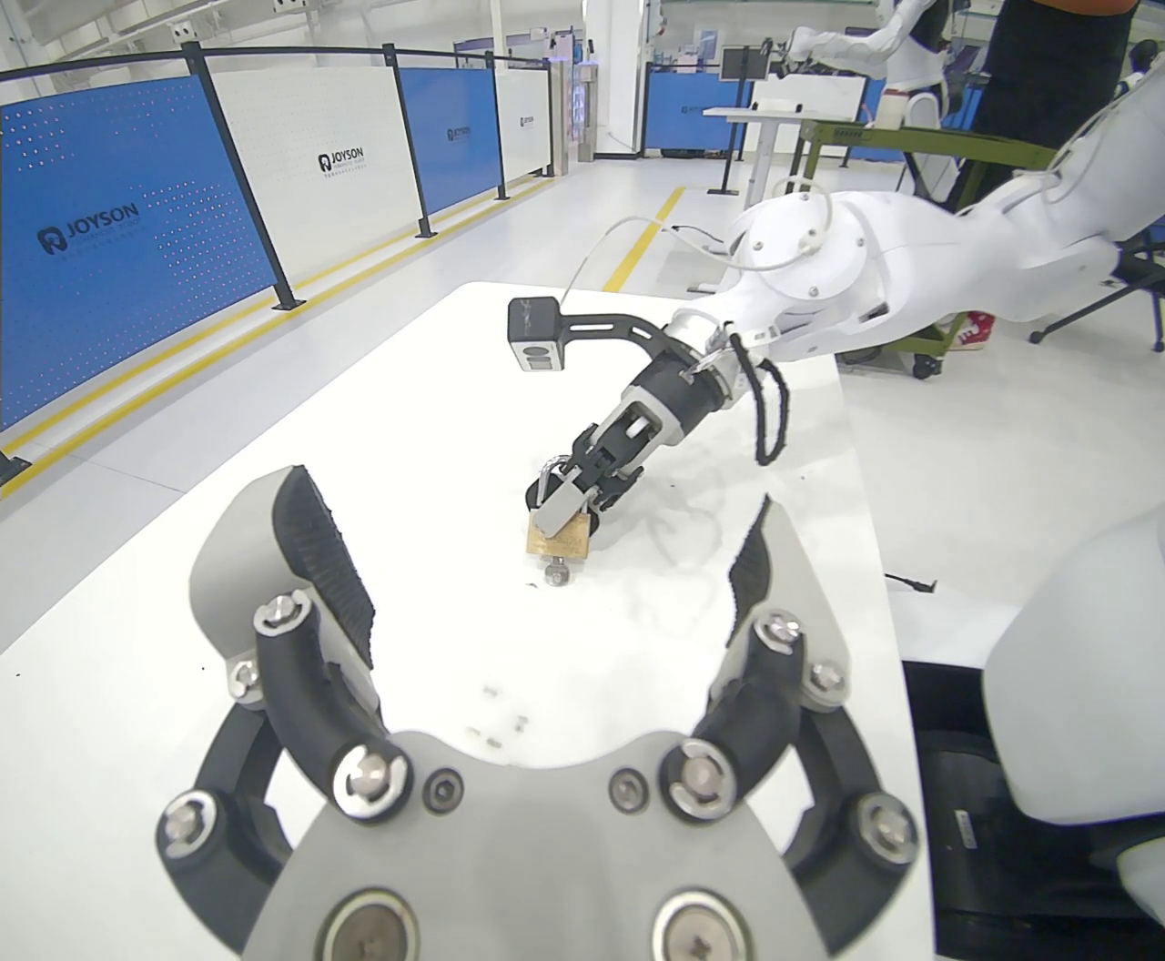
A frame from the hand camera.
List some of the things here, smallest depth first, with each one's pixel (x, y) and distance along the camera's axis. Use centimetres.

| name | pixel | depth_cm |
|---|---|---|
| white table | [424, 453] | 43.2 |
| green metal cart | [928, 346] | 158.7 |
| white table | [769, 119] | 172.7 |
| red shoe | [975, 332] | 181.5 |
| white barrier panel | [323, 151] | 239.0 |
| blue barrier panel | [452, 122] | 327.9 |
| black monitor | [752, 63] | 342.0 |
| white barrier panel | [523, 95] | 399.8 |
| blue barrier panel | [675, 106] | 461.4 |

